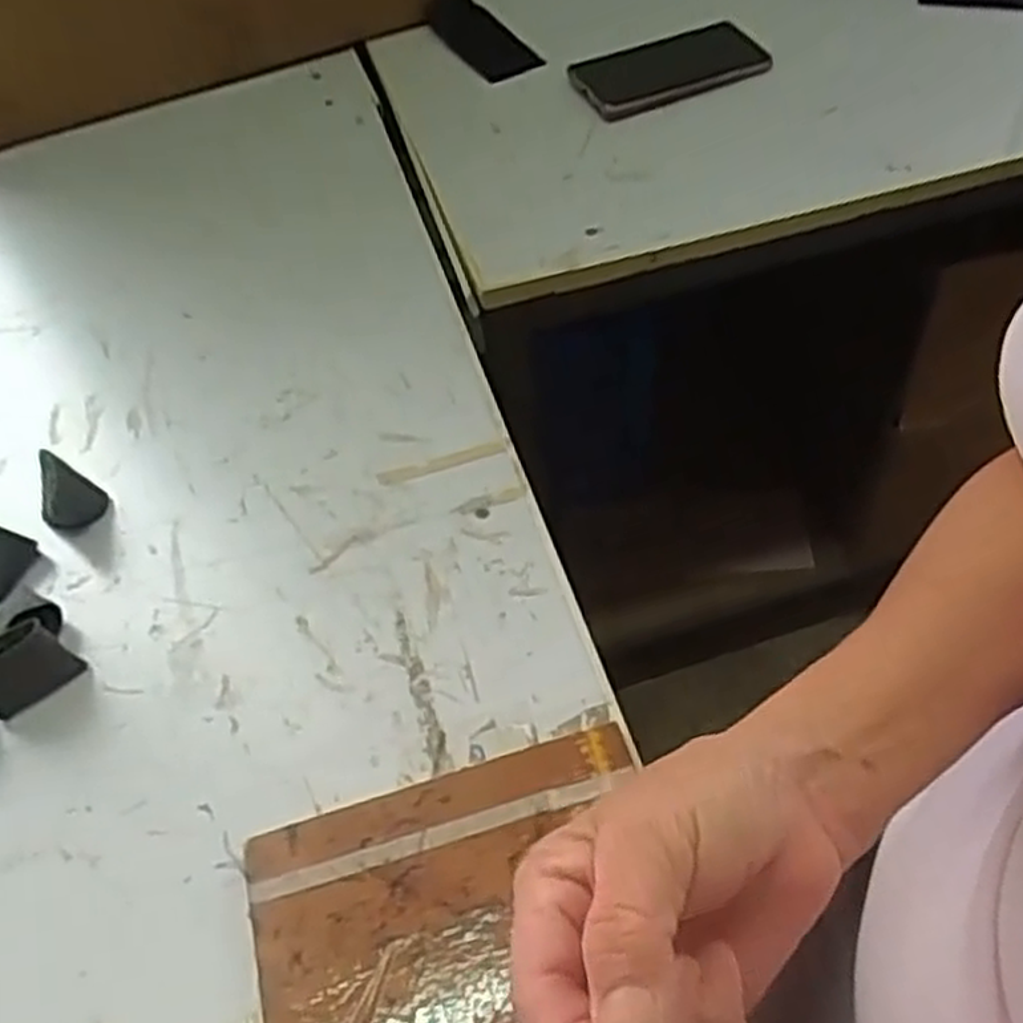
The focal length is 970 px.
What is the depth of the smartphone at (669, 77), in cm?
79.7
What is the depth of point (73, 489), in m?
0.527
